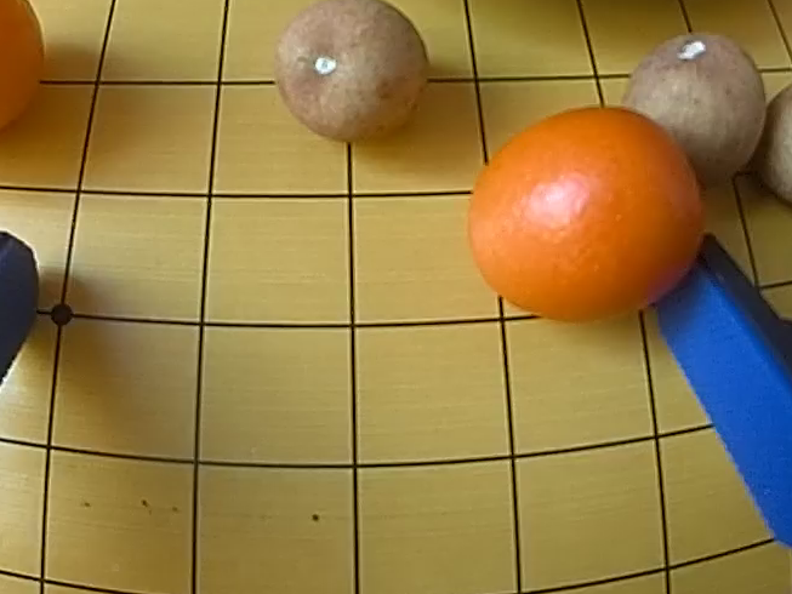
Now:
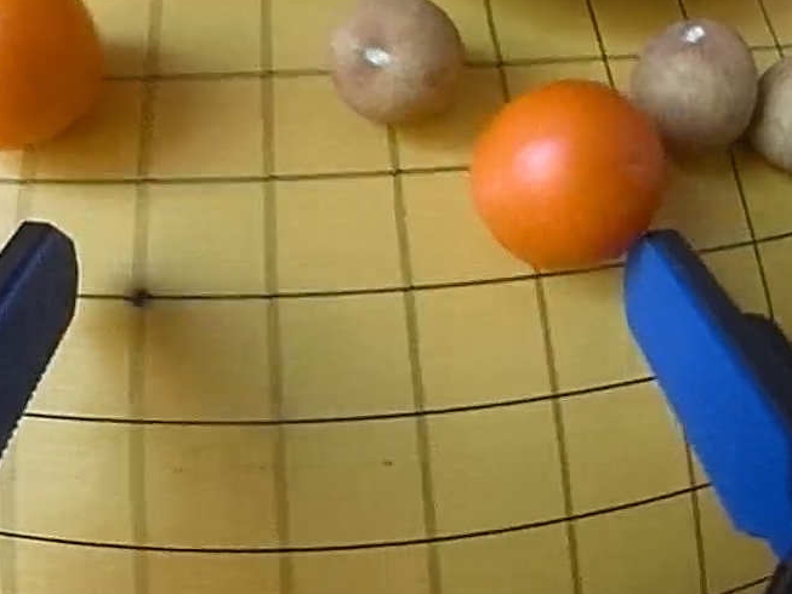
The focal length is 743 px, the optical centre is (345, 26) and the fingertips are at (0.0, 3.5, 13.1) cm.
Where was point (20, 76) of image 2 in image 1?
out of view
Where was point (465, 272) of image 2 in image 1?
[416, 310]
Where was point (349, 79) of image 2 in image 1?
[296, 89]
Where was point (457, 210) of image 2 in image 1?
[413, 240]
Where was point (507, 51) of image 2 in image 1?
[484, 65]
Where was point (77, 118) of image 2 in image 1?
[12, 120]
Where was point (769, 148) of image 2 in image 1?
[779, 180]
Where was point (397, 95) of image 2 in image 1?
[347, 108]
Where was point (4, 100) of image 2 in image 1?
out of view
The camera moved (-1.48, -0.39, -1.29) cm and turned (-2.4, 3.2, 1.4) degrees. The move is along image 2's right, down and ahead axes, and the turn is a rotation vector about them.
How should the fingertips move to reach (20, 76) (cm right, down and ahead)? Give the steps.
Same point in image 1: out of view, so can't triangulate
Depth ≈ 11.6 cm
Right of the camera ≈ -5.5 cm
Down from the camera ≈ 0.9 cm
Offset = (right, down, depth) − fingertips = (-5.5, 0.9, 11.6) − (0.0, 3.5, 13.1) = (-5.5, -2.6, -1.5) cm
Would closing now pinch that exact spot? no
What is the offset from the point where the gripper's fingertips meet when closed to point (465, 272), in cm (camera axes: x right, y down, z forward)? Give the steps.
Same point in image 1: (416, 310)
Lens distortion: large, but it has little effect on this depth
Corrected for the turn = (416, 310) rotated by (2.4, -3.2, -1.4) degrees = (380, 273)
Parallax in x = 380 − 465 = -85 px
Pixels from centre = 380 − 345 = 35 px
Depth = (focal length × move right − pixels from centre × move ahead) ÷ parallax = (743 × (-1.48) − 35 × (-1.29)) ÷ (-85) = (-1099.64 − (-45.15)) ÷ (-85) = -1054.49 ÷ (-85) = 12.4 cm
Right of the camera ≈ 2.1 cm
Down from the camera ≈ 4.3 cm
Offset = (right, down, depth) − fingertips = (2.1, 4.3, 12.4) − (0.0, 3.5, 13.1) = (2.1, 0.8, -0.7) cm
Would closing now pinch that exact spot? maybe
